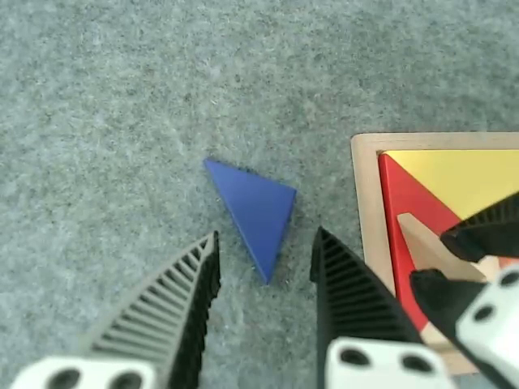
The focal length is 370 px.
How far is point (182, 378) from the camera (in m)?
0.08
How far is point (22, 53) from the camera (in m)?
0.19
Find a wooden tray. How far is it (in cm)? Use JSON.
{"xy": [366, 195], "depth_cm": 18.9}
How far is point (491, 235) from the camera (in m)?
0.13
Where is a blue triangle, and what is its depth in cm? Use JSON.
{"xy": [255, 211], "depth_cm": 17.5}
